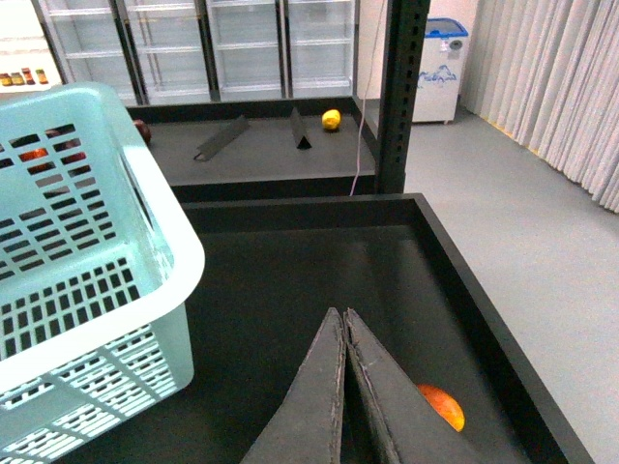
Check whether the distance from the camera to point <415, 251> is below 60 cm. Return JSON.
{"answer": false}
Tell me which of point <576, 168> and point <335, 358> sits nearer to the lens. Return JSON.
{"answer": "point <335, 358>"}
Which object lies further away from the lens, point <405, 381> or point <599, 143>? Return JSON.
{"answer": "point <599, 143>"}
